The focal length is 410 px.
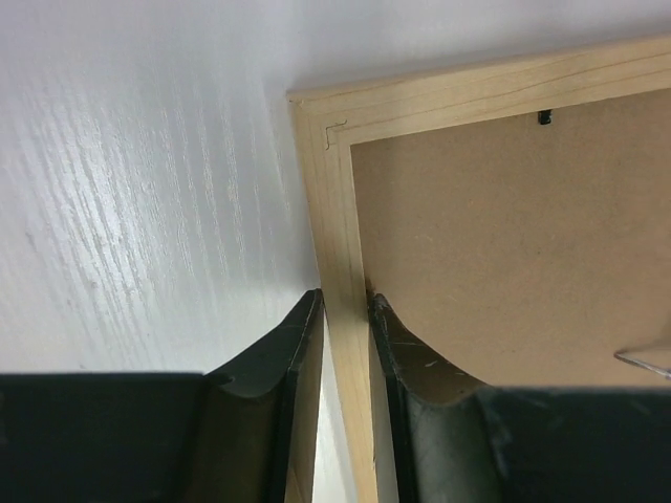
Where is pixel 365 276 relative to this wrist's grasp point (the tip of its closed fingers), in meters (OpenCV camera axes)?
(0.008, -0.010, 0.001)

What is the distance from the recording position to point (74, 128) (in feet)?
0.377

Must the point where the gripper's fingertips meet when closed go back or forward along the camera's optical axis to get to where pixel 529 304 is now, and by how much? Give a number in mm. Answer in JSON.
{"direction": "forward", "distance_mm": 22}

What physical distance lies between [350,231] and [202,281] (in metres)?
0.056

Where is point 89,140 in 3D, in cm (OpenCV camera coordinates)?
(-7.3, -3.2, 11.7)

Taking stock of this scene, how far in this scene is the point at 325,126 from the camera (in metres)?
0.115

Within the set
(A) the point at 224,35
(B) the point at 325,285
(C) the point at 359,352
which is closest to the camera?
(C) the point at 359,352

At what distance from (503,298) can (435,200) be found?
0.056 metres

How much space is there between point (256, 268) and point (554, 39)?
123 mm

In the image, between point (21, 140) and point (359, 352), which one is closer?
point (359, 352)

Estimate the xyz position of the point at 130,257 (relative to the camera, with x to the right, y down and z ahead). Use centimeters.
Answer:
(-7.0, 0.2, 13.6)

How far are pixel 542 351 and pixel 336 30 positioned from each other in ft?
0.524

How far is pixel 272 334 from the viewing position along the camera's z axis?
10.0cm

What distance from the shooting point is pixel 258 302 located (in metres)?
0.153

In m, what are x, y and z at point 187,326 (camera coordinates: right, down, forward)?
(-0.057, 0.028, 0.152)

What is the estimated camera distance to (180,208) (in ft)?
0.430

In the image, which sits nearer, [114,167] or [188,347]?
[114,167]

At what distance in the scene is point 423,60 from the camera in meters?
0.123

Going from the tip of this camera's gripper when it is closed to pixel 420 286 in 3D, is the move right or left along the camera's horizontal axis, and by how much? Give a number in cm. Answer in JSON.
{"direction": "right", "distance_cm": 3.0}

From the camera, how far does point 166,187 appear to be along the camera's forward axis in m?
0.127

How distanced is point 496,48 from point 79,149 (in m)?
0.129

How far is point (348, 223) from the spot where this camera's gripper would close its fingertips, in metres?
0.034

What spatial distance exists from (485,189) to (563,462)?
0.124m

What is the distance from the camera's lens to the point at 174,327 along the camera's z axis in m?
0.152

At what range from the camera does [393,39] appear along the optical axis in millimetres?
119

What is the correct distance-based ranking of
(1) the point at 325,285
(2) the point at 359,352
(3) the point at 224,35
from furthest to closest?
(1) the point at 325,285, (3) the point at 224,35, (2) the point at 359,352

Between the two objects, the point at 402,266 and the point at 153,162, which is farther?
the point at 402,266
